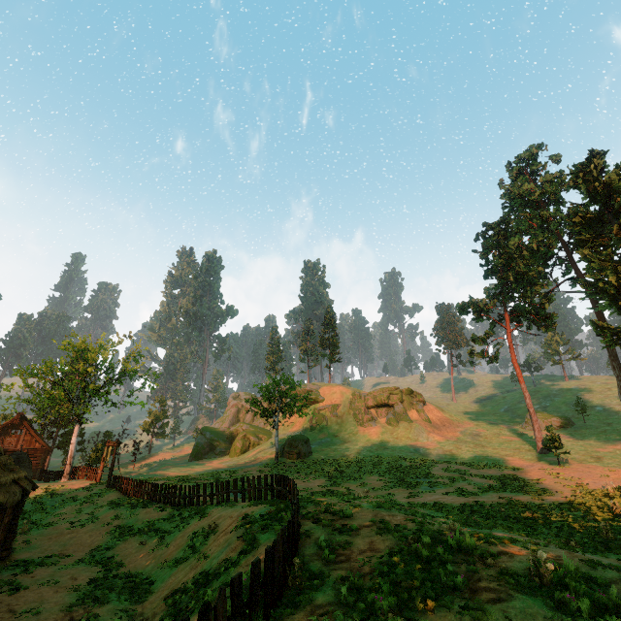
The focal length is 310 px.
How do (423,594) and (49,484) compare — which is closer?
(423,594)

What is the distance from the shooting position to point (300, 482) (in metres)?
28.9

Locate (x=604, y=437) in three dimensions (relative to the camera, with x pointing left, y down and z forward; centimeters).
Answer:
(-3619, 1561, 3828)

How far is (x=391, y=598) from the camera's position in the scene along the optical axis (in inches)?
249

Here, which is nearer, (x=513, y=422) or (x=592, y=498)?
(x=592, y=498)

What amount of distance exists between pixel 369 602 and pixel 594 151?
48.2m

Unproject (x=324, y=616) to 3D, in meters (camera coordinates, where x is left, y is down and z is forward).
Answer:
(-0.29, 6.35, 6.44)

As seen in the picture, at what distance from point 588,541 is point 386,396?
3827cm

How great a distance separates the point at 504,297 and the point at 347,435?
29.0 m

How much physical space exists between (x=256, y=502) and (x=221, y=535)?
95.1 inches

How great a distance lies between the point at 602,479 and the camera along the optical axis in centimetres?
2452

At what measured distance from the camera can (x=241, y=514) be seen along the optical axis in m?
14.4

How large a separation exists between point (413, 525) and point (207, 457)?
4662 cm

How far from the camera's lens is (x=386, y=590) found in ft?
21.4

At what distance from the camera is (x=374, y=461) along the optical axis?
34.2 meters

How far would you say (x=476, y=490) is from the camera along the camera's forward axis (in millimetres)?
23156

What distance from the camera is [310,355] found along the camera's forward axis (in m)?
72.8

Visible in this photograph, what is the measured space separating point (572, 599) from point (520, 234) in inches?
1856

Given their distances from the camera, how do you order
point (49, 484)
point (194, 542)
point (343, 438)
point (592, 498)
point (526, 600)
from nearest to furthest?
point (526, 600) → point (194, 542) → point (592, 498) → point (49, 484) → point (343, 438)

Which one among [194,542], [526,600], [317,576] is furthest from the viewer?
[194,542]

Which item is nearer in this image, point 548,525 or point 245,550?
point 245,550

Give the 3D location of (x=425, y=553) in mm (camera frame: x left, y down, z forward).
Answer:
(-2989, 6318, 8070)

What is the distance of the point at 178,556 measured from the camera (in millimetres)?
14406
